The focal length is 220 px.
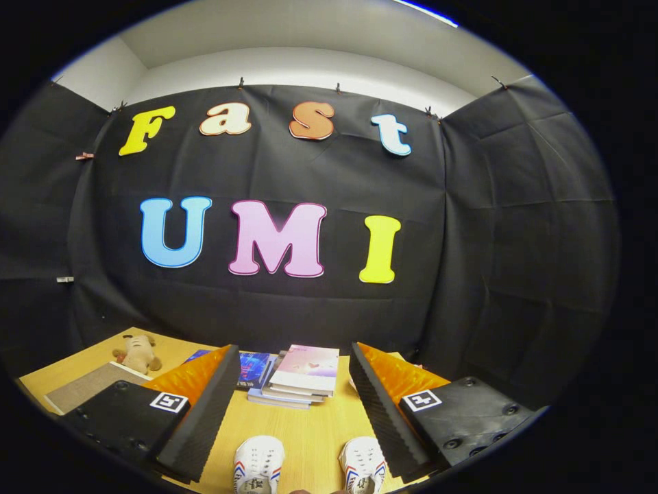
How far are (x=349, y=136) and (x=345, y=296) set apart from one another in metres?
0.815

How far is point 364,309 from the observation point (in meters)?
0.901

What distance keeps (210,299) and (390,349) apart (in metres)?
0.842

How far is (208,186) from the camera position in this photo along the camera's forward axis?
0.783m

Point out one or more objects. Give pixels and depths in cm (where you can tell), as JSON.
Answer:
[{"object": "plush toy", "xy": [138, 353], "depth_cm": 42.9}, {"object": "wooden table", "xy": [310, 439]}]

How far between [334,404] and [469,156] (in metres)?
1.303

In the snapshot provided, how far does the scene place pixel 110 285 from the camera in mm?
675

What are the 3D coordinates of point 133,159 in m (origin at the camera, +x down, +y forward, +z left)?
(-0.523, 0.707, 0.935)

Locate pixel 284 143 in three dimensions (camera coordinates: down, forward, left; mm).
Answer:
(-506, 851, 176)

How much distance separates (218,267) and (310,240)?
14.87 inches

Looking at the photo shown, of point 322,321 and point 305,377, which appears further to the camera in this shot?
point 322,321

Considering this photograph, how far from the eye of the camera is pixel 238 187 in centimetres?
80.6

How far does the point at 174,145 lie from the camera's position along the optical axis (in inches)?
29.60

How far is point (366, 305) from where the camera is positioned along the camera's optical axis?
903 mm

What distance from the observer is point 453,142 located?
3.220 feet

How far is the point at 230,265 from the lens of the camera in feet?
2.610

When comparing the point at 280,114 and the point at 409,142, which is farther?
the point at 409,142

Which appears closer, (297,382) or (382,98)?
(297,382)
